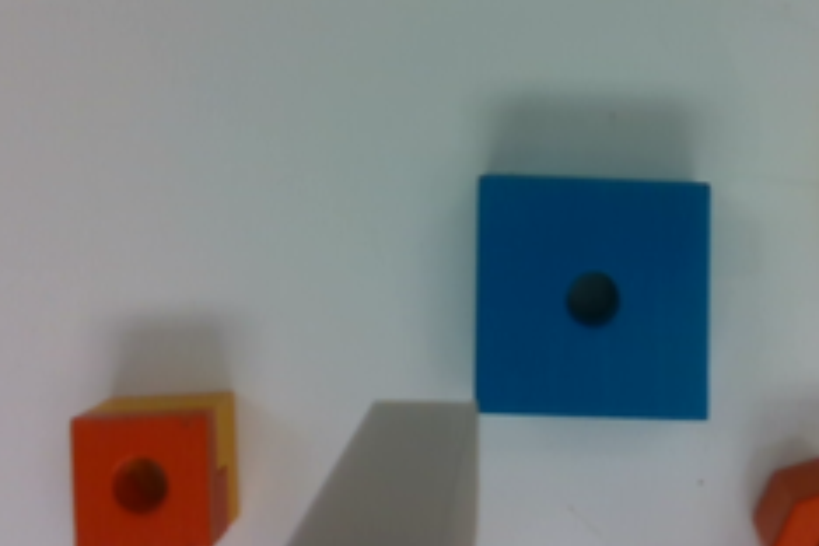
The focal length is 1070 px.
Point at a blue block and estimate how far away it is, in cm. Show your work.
Pixel: (593, 264)
Opposite edges: (589, 416), (597, 181)
Apparent span = √((597 - 589)² + (416 - 181)²) = 235 px
True span ≈ 6.9 cm
Depth = focal length · true span / apparent span = 1070 · 6.9 / 235 = 31.4 cm
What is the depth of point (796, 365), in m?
0.344
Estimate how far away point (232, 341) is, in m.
0.344
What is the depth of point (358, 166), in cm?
34.5
